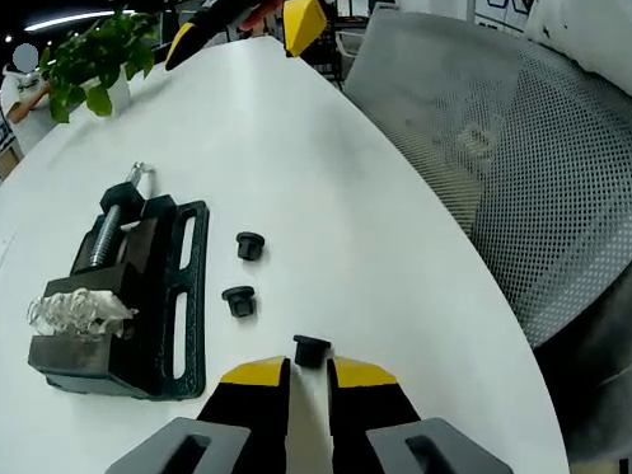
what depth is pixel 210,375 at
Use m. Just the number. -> 0.122
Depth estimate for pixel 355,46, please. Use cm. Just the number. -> 182.9
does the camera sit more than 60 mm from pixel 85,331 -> Yep
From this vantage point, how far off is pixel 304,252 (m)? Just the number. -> 0.176
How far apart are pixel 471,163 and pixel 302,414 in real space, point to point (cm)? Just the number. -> 23.6
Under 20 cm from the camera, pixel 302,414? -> Yep
